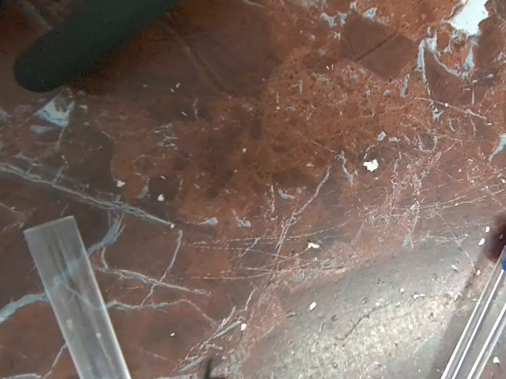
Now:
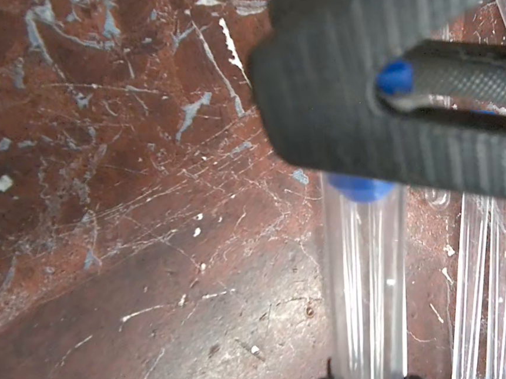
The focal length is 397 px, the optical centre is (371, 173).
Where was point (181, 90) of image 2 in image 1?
[502, 121]
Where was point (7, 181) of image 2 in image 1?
[375, 164]
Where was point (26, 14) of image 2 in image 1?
[420, 42]
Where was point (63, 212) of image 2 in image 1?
[401, 198]
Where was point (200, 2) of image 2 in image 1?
out of view
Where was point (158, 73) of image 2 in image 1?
[490, 103]
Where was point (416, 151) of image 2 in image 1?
moved
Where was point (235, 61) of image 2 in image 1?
out of view
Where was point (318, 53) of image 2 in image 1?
moved
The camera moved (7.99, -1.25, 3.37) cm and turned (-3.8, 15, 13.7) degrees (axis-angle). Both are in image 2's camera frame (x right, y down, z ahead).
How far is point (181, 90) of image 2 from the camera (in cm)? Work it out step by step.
Match in image 1: (502, 121)
Lens distortion: small
With the camera's turn undone = (502, 121) rotated by (3.8, -15, -13.7) degrees = (377, 80)
Disparity in x = 377 - 181 = 196 px
Pixels from centre = 377 - 371 = 6 px
Depth = (focal length * move right - pixels from centre * move ahead) / disparity = (397 * 7.99 - 6 * 3.37) / 196 = (3172.03 - 20.22) / 196 = 3151.81 / 196 = 16.1 cm
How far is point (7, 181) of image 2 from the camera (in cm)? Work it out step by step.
Match in image 1: (375, 164)
Lens distortion: small
With the camera's turn undone = (375, 164) rotated by (3.8, -15, -13.7) degrees = (264, 149)
Disparity in x = 264 - 7 = 257 px
Pixels from centre = 264 - 371 = -107 px
Depth = (focal length * move right - pixels from centre * move ahead) / disparity = (397 * 7.99 - (-107) * 3.37) / 257 = (3172.03 - (-360.59)) / 257 = 3532.62 / 257 = 13.7 cm
